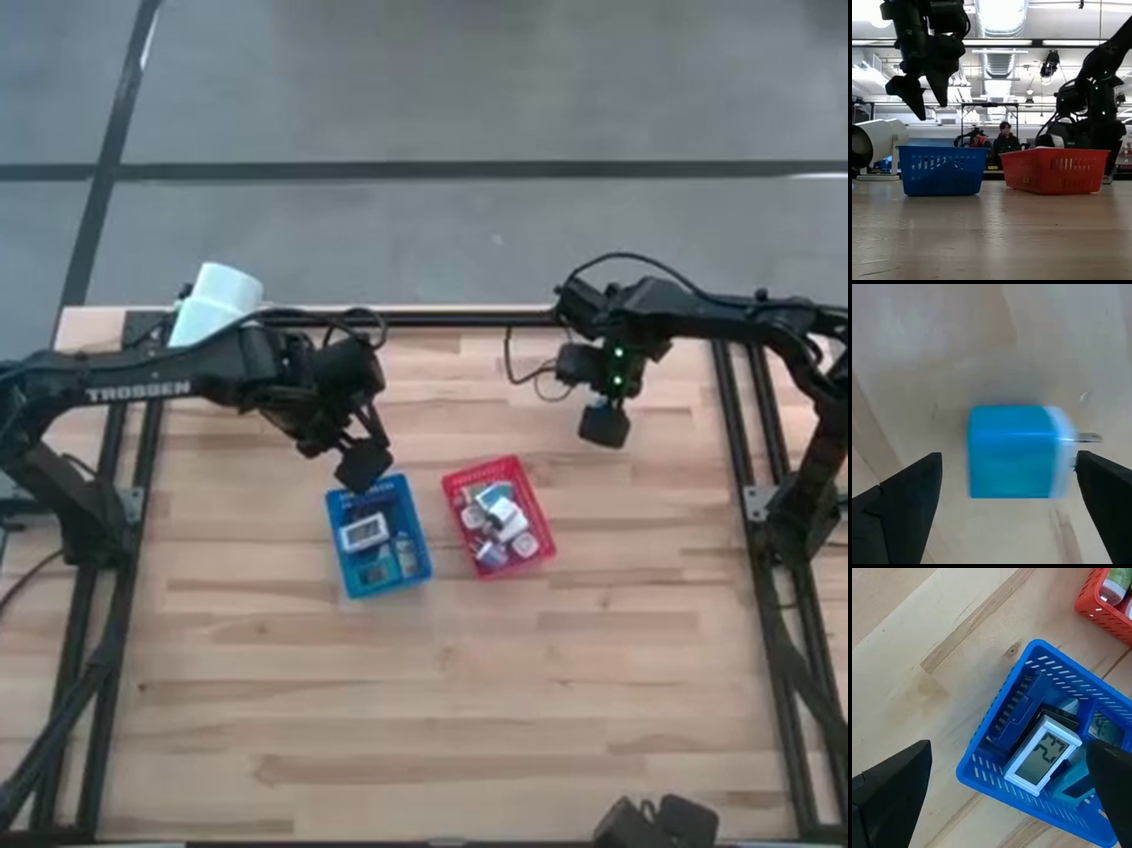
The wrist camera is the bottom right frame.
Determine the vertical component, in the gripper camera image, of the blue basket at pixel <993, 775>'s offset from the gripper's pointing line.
Move 2.9 inches down.
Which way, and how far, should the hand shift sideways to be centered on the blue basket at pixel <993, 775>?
Roughly 0.2 inches to the left.
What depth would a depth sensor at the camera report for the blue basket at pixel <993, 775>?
Depth: 8.5 inches.
